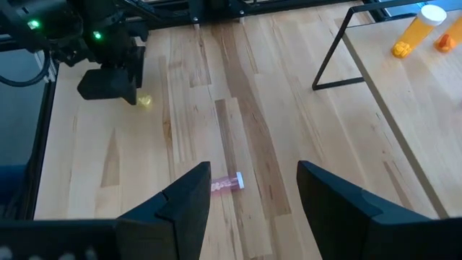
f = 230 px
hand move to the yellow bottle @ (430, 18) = 0.207 m to the right / 0.082 m up / 0.191 m forward
